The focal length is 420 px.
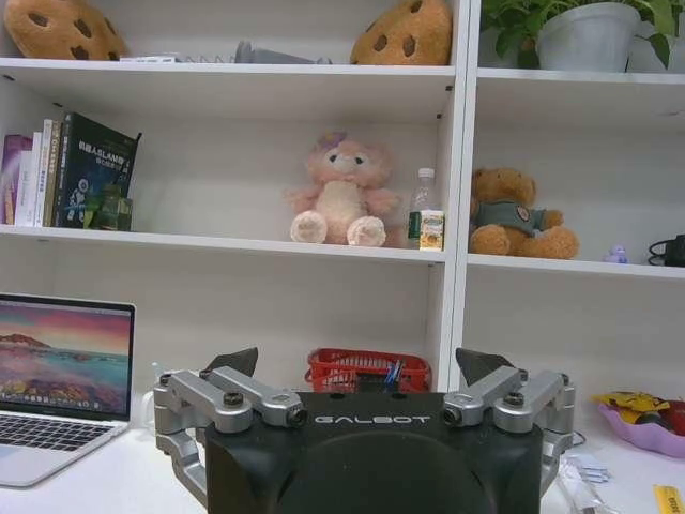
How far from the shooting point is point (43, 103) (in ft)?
3.30

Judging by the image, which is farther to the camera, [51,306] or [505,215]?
[505,215]

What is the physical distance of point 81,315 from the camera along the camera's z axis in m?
0.71

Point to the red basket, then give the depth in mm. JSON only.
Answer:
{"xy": [367, 369], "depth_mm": 803}

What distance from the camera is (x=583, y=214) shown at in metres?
0.96

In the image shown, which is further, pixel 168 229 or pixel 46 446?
pixel 168 229

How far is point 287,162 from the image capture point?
3.389ft

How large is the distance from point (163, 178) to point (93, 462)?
2.282ft

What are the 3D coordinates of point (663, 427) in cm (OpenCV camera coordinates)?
(58.4, 29.9, 74.5)

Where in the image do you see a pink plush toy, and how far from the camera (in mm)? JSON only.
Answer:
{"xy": [336, 191], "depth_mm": 889}

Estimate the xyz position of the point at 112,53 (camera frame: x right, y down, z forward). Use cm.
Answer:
(-54.7, -50.7, 101.0)

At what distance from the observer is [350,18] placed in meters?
1.02

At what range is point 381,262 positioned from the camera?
3.171 feet

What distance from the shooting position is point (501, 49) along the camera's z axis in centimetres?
85.1

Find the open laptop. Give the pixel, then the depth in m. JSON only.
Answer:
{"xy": [57, 374], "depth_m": 0.719}

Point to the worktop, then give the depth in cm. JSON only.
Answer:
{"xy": [112, 475], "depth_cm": 55.5}

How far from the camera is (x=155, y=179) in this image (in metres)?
1.07

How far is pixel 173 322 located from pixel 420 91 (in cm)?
78.6

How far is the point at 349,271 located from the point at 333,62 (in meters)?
0.51

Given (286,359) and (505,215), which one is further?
(286,359)

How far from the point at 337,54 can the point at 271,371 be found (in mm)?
792
